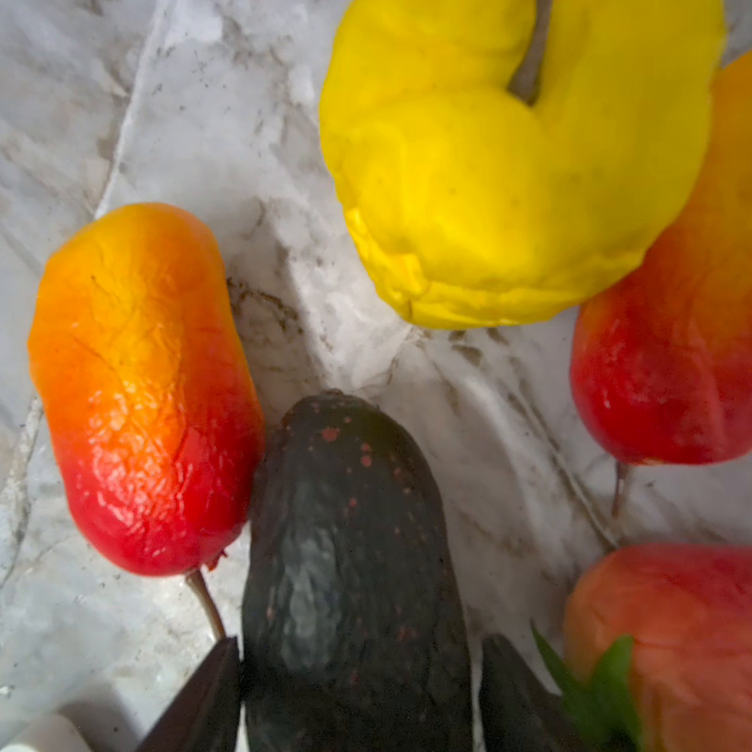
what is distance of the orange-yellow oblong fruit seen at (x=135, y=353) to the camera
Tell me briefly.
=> About 9.2 centimeters from the camera.
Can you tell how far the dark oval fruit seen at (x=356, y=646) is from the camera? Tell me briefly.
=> Approximately 8.0 centimeters.
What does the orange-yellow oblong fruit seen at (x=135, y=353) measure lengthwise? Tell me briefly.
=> 7.5 centimeters end to end.
